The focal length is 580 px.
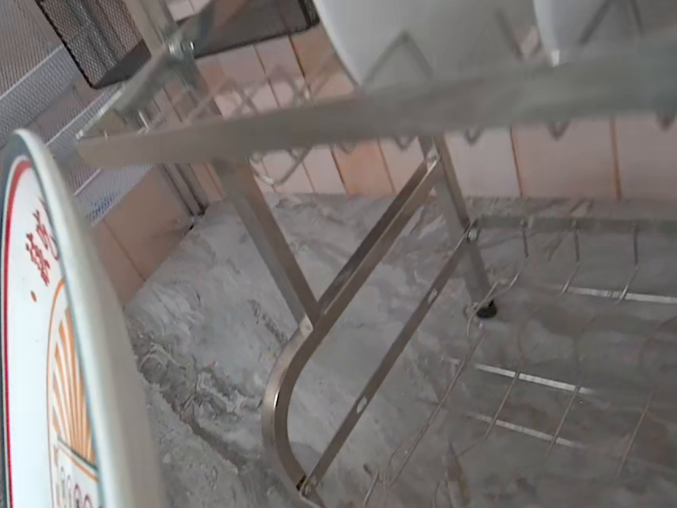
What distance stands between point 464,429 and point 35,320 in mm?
362

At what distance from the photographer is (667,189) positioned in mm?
581

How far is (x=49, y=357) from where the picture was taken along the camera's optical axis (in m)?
0.152

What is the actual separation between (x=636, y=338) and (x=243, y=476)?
0.305 meters

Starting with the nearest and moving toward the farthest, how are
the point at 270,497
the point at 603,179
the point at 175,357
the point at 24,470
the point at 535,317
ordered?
the point at 24,470 < the point at 270,497 < the point at 535,317 < the point at 603,179 < the point at 175,357

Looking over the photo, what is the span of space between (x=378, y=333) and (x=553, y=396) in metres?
0.156

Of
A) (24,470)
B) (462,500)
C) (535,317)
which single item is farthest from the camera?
(535,317)

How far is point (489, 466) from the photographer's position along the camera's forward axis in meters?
0.428

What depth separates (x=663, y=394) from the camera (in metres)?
0.431

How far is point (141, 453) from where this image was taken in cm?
6.8

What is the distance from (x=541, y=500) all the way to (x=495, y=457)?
0.040 m

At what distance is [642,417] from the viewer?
1.381 feet

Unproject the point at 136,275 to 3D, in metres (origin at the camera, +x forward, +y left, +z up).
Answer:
(0.835, 0.306, -0.028)

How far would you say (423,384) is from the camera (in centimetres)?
50.0

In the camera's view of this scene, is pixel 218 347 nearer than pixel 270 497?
No

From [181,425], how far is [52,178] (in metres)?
0.515

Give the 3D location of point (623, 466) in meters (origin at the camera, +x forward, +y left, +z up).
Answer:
(0.402, -0.164, -0.123)

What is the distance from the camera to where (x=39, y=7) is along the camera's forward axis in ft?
2.038

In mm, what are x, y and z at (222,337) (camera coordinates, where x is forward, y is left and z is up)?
(644, 134, -88)

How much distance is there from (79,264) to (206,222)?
31.62 inches

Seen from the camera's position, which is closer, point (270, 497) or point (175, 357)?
point (270, 497)

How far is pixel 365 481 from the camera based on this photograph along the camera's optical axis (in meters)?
0.451
